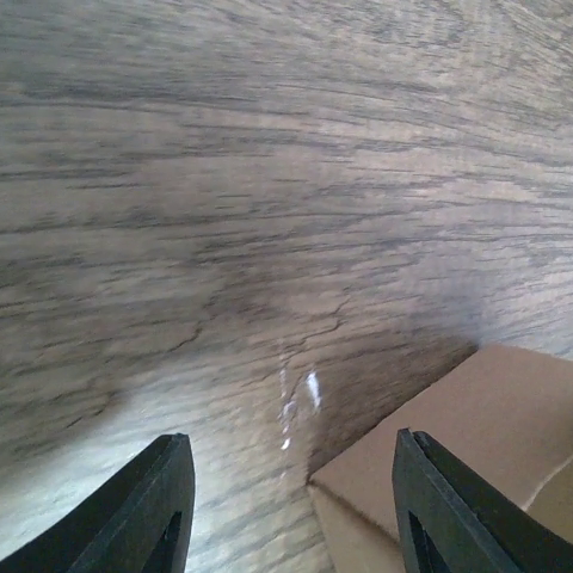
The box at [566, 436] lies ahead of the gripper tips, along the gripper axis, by 2.4 cm.
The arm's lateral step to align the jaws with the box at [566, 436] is 7.3 cm right.
